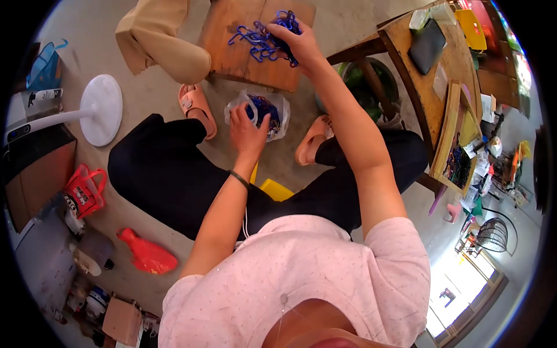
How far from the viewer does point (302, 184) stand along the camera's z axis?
0.83 meters

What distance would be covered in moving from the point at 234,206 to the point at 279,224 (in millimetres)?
101

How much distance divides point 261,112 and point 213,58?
12.85 inches

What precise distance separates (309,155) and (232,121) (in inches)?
14.73

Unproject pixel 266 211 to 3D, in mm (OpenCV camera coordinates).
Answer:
(-32, 138, 594)

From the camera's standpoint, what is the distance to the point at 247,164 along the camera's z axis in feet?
1.31

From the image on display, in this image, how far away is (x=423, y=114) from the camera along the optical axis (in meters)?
0.31

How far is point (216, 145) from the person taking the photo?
745 millimetres

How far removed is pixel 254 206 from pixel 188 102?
455 millimetres

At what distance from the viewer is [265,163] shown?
810 mm

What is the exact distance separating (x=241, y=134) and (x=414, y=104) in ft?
1.47

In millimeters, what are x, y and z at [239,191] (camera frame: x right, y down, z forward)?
(-76, 44, 368)

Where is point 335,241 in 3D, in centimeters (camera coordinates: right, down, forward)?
(8.2, 9.8, 22.2)

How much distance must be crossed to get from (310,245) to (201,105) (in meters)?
0.62

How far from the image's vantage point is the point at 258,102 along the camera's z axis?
2.177ft

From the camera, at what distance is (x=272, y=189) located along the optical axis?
55.7cm

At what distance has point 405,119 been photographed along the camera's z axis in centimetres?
88.4

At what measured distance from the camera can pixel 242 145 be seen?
417 mm
